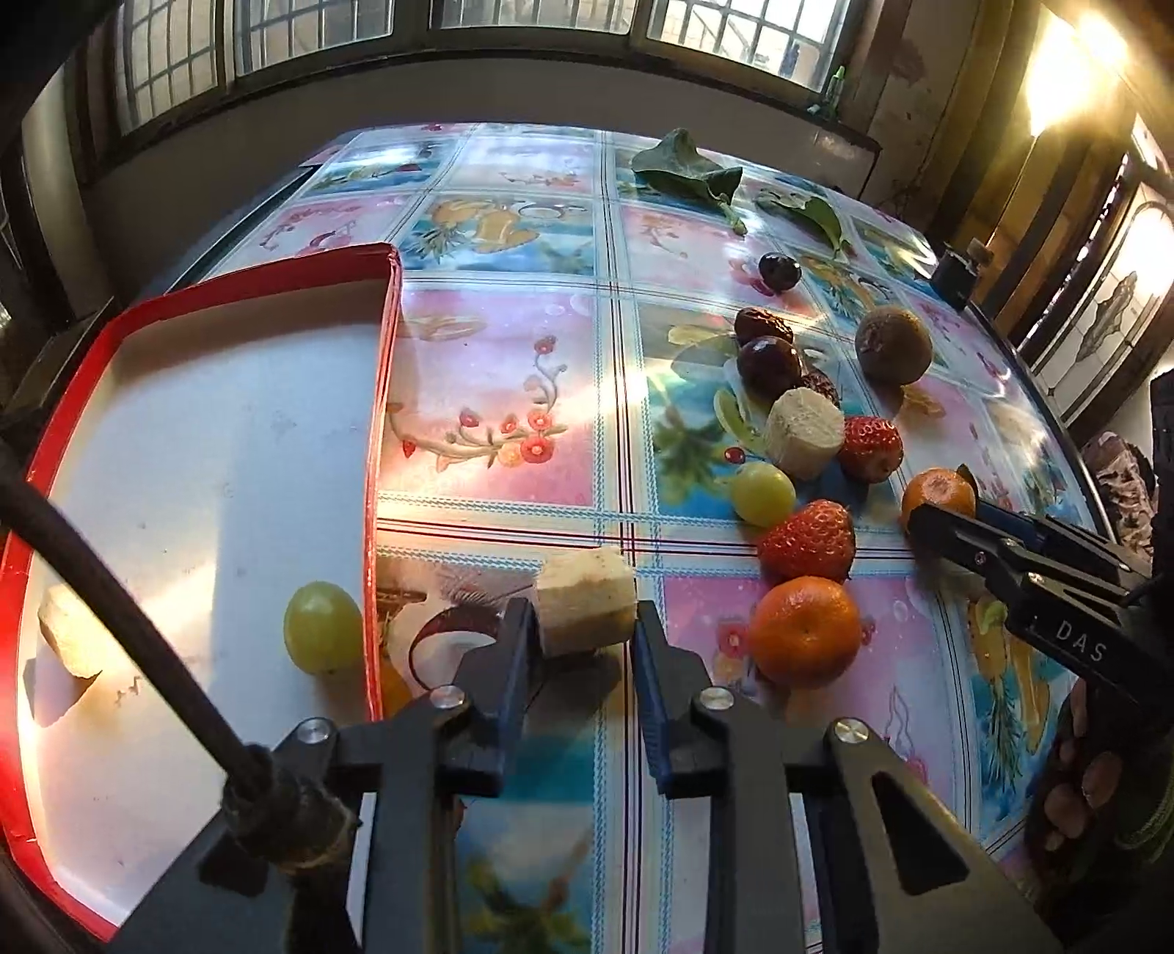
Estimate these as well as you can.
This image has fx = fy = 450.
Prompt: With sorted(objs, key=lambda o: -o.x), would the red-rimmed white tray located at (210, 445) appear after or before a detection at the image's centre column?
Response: after

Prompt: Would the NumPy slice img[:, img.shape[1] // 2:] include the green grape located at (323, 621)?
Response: no

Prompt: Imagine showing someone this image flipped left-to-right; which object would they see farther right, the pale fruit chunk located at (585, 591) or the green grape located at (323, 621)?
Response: the green grape

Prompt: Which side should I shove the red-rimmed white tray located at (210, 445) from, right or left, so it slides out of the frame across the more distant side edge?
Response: left

